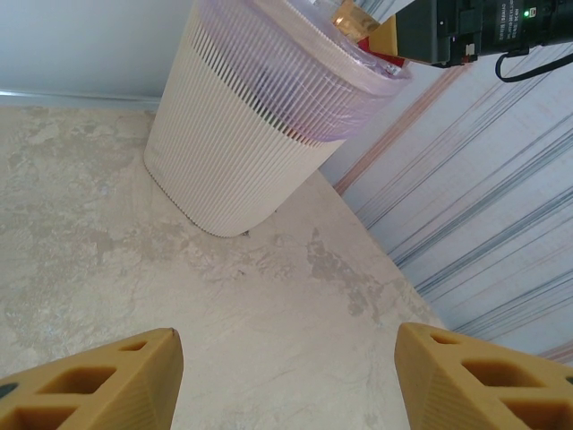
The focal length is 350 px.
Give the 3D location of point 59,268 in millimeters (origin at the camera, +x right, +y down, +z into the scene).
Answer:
(-228, 57, 353)

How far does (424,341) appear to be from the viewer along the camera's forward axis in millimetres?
78

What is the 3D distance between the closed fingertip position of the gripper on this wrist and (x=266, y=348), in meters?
0.363

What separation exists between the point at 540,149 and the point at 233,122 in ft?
1.803

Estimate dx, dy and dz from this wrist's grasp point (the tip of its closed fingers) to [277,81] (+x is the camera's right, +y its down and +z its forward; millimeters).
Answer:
(-6, -163, 247)

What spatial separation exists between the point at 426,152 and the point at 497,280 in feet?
0.948

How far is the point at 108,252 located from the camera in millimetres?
394

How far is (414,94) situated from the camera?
71.4 cm

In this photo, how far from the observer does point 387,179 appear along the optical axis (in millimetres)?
781

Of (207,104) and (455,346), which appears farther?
(207,104)

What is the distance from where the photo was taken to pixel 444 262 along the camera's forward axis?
735 millimetres

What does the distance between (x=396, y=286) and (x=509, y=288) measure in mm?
218

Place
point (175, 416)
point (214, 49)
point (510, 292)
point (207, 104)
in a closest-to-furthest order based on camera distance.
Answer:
point (175, 416), point (214, 49), point (207, 104), point (510, 292)

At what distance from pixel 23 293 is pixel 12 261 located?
36mm

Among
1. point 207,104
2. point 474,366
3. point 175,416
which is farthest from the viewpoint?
point 207,104

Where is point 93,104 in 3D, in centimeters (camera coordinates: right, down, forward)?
(-30.0, -17.1, 54.8)

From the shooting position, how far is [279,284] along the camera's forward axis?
511 mm

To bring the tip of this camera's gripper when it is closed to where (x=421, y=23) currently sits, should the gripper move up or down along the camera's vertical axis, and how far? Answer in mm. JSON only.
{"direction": "up", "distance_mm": 198}

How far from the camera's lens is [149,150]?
0.494 m

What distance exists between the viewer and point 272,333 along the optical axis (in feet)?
1.475

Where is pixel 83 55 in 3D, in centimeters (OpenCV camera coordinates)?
(-31.7, -24.9, 55.0)

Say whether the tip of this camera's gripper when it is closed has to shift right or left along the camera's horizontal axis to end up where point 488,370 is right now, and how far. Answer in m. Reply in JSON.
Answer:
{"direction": "right", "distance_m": 0.041}

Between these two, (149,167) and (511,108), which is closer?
(149,167)

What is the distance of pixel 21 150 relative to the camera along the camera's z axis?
0.412m

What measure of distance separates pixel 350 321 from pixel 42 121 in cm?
52.0

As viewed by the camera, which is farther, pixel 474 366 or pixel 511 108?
pixel 511 108
